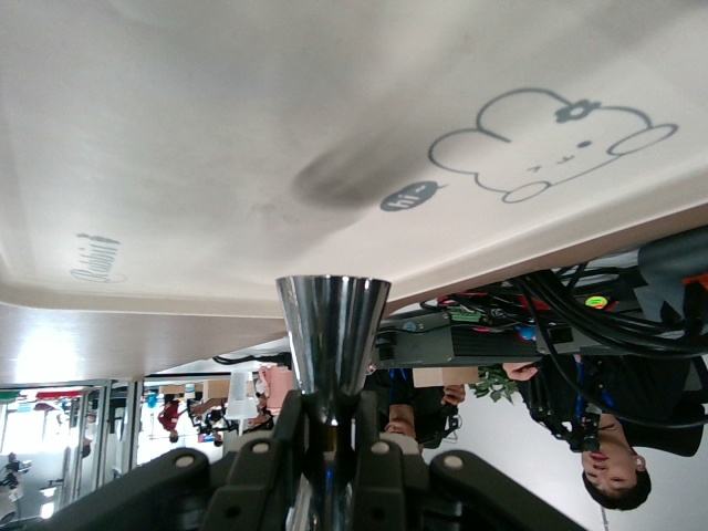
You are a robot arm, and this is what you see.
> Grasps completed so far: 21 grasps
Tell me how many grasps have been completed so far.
21 grasps
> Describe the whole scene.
The view is upside down, with a black gripper holding a shiny, flared metal cup near a pale surface printed with a cartoon animal face. Behind it are black cables, equipment and people in dark clothing. More people can be seen in a bright area farther back on the left.
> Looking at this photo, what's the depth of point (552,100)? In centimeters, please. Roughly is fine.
11cm
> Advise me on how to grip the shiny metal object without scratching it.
Hold it gently around its narrow middle with soft or padded fingers, using only as much force as needed to stop it slipping.
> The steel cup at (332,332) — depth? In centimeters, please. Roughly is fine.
14cm
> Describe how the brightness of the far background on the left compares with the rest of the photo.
The far background on the left is very bright and looks washed out in places.
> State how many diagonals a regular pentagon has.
A regular pentagon has five diagonals.
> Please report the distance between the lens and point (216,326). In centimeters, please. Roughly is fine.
45cm
